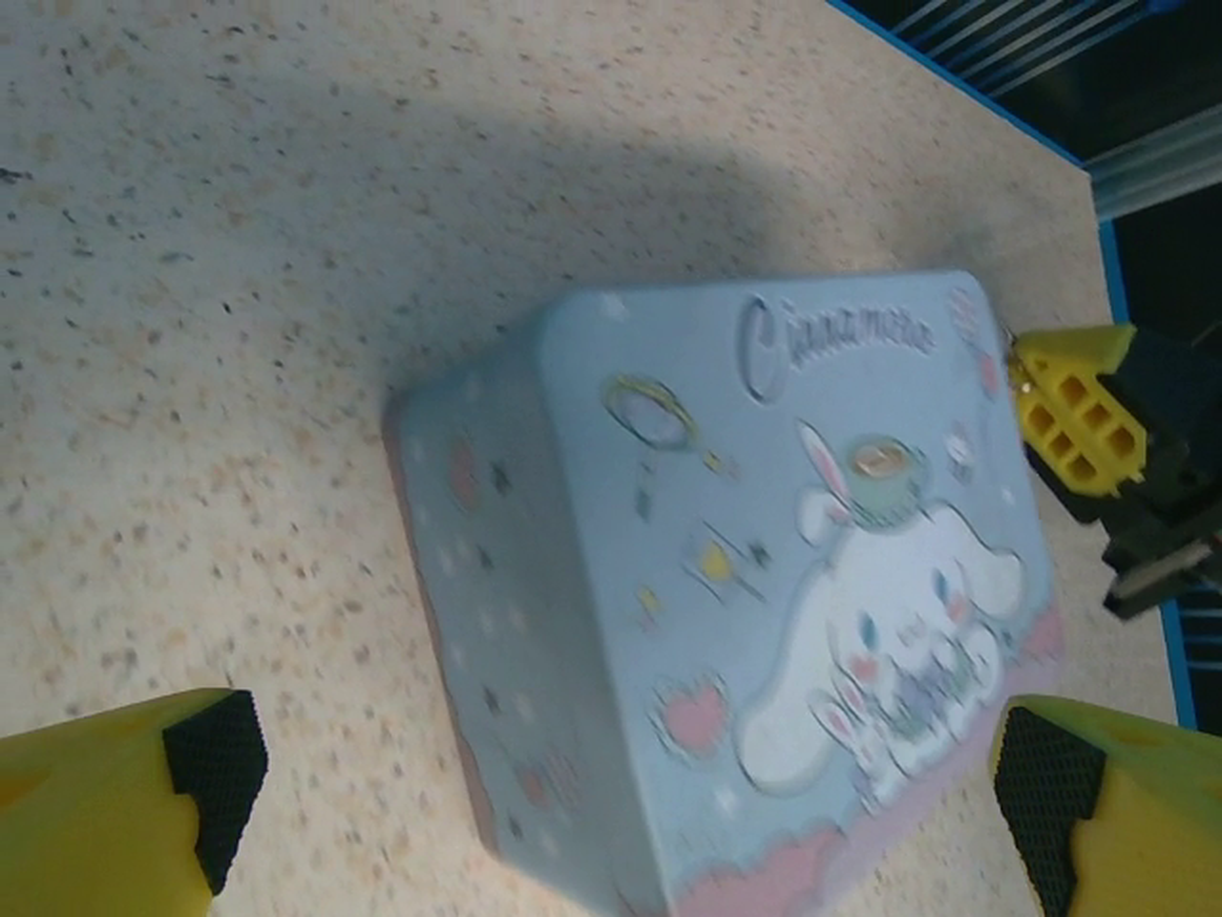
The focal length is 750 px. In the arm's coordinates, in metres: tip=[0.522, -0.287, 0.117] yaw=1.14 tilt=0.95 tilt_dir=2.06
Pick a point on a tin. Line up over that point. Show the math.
Tin: at (764, 575)
Spot straight below the gripper: (341, 684)
Offset right in the image ~ 0.056 m
Offset up in the image ~ 0.022 m
Image right, in the arm's axes = (cos(yaw), sin(yaw)) = (cos(1.14), sin(1.14)) = (0.418, 0.909)
Image up, in the arm's axes = (-sin(yaw), cos(yaw)) = (-0.909, 0.418)
Move = offset right * image right + offset up * image up = 0.056 * (0.418, 0.909) + 0.022 * (-0.909, 0.418) = (0.003, 0.060) m
Goal = tip + move = (0.522, -0.287) + (0.003, 0.060) = (0.525, -0.227) m
Distance to move = sqrt(0.003**2 + 0.060**2) = 0.060 m
Lined up before the move (within 0.02 m)? 0.060 >= 0.02, so no
